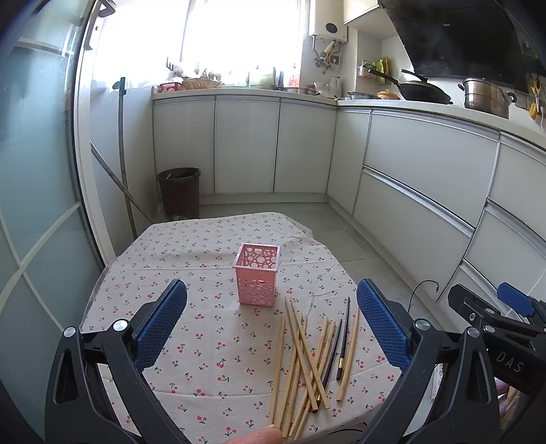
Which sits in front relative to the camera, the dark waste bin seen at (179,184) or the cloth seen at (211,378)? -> the cloth
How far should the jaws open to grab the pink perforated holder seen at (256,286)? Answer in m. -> about 0.071m
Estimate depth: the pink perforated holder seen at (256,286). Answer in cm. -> about 37.0cm
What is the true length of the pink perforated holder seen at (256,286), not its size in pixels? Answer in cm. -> about 12.1cm
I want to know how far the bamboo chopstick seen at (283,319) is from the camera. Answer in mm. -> about 365mm
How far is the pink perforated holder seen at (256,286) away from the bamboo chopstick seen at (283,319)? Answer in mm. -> about 83mm
